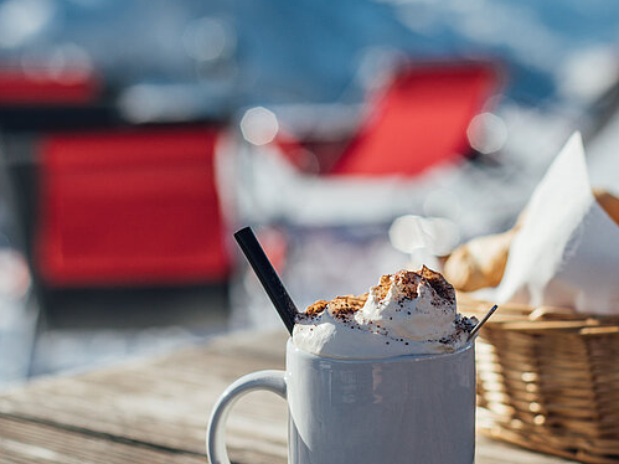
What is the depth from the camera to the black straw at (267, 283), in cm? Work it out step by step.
Edges: (240, 229), (294, 324)
True span across the view ≈ 5.6 cm
Span in pixels = √((294 - 240)² + (324 - 229)²) = 109 px
Focal length ≈ 1020 px
Depth = focal length · true span / span in pixels = 1020 · 5.6 / 109 = 52.4 cm
